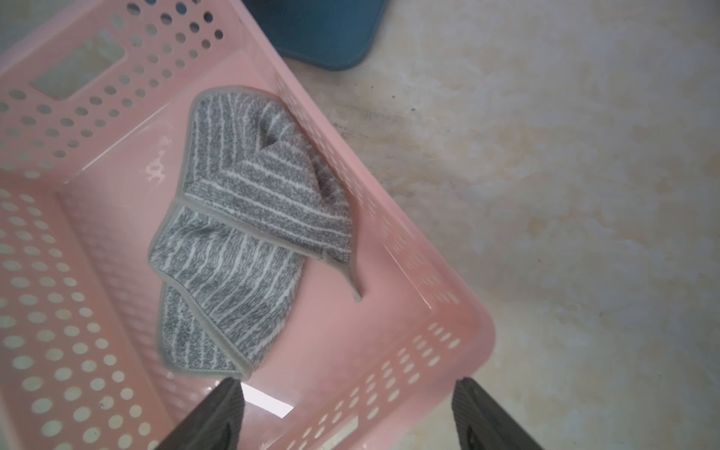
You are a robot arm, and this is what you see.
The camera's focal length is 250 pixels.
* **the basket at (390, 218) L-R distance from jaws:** right 19mm
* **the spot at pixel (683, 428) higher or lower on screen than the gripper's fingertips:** lower
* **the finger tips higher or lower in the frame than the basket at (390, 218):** lower
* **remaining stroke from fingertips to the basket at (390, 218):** 72mm
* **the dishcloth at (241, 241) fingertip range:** 155mm
